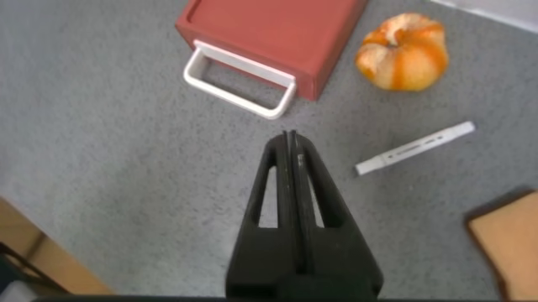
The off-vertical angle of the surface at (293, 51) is 86°.
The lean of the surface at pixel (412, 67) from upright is 58°.
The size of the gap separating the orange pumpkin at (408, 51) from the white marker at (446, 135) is 5 centimetres.
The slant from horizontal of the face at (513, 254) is 1°.
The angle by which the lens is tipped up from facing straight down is 18°.
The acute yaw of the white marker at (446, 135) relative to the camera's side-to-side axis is 20°.
